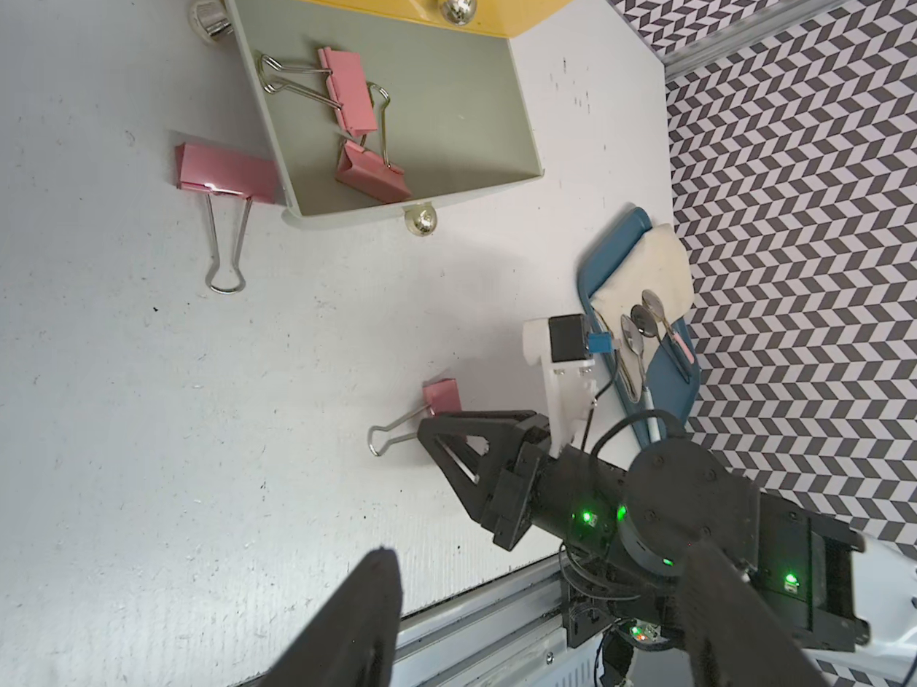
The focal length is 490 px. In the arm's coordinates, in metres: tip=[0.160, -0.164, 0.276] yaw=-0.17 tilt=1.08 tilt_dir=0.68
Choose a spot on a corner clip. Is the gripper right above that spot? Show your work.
Corner clip: at (227, 175)
Where the gripper would land: (516, 557)
Gap right in the image ≈ 0.022 m (measured in the arm's xy plane; from this camera angle, the point appears left of the landing spot)
Gap up in the image ≈ 0.158 m
Image right, in the arm's axes = (cos(yaw), sin(yaw)) = (cos(-0.17), sin(-0.17)) = (0.986, -0.169)
Image up, in the arm's axes = (-sin(yaw), cos(yaw)) = (0.169, 0.986)
Move = gap right · image right + gap up · image up = 0.022 · (0.986, -0.169) + 0.158 · (0.169, 0.986) = (0.048, 0.152) m
Goal = tip + move = (0.160, -0.164) + (0.048, 0.152) = (0.208, -0.012) m
Length of the move = √(0.048² + 0.152²) = 0.159 m
Lined up (within 0.02 m)? 0.159 ≥ 0.02, so no
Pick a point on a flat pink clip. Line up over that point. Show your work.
Flat pink clip: at (350, 89)
Where the gripper would land: (516, 557)
Gap right in the image ≈ 0.082 m (measured in the arm's xy plane; from this camera angle, the point appears left of the landing spot)
Gap up in the image ≈ 0.235 m
Image right, in the arm's axes = (cos(yaw), sin(yaw)) = (cos(-0.17), sin(-0.17)) = (0.986, -0.169)
Image up, in the arm's axes = (-sin(yaw), cos(yaw)) = (0.169, 0.986)
Move = gap right · image right + gap up · image up = 0.082 · (0.986, -0.169) + 0.235 · (0.169, 0.986) = (0.121, 0.218) m
Goal = tip + move = (0.160, -0.164) + (0.121, 0.218) = (0.281, 0.054) m
Length of the move = √(0.121² + 0.218²) = 0.249 m
Lined up before moving (within 0.02 m)? 0.249 ≥ 0.02, so no
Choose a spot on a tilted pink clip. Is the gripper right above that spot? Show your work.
Tilted pink clip: at (370, 171)
Where the gripper would land: (516, 557)
Gap right in the image ≈ 0.103 m (measured in the arm's xy plane; from this camera angle, the point appears left of the landing spot)
Gap up in the image ≈ 0.183 m
Image right, in the arm's axes = (cos(yaw), sin(yaw)) = (cos(-0.17), sin(-0.17)) = (0.986, -0.169)
Image up, in the arm's axes = (-sin(yaw), cos(yaw)) = (0.169, 0.986)
Move = gap right · image right + gap up · image up = 0.103 · (0.986, -0.169) + 0.183 · (0.169, 0.986) = (0.132, 0.163) m
Goal = tip + move = (0.160, -0.164) + (0.132, 0.163) = (0.292, -0.001) m
Length of the move = √(0.132² + 0.163²) = 0.210 m
Lined up (within 0.02 m)? 0.210 ≥ 0.02, so no
